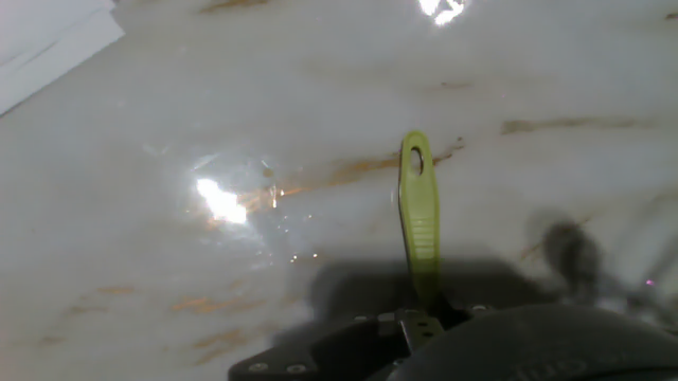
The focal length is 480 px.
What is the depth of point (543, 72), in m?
0.24
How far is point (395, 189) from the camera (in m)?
0.22
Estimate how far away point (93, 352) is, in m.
0.20
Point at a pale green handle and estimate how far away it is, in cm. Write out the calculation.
Location: (420, 213)
Edge pixels: (401, 220), (438, 217)
Apparent span = sqrt((438 - 401)^2 + (220 - 217)^2) = 37 px
Real span: about 1.7 cm
Depth = focal length * real span / apparent span = 480 * 1.7 / 37 = 22.1 cm
